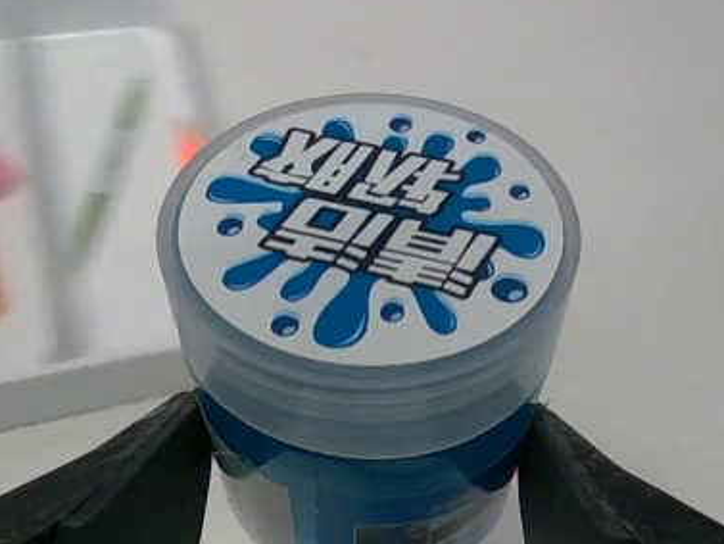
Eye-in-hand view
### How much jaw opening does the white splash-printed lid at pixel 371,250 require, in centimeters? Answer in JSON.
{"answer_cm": 5.9}

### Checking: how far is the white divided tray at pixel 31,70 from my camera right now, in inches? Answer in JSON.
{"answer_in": 17.9}

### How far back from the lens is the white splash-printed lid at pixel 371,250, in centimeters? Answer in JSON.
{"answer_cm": 11.0}

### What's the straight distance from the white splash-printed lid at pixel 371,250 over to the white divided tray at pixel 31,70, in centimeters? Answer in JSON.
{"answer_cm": 43.4}

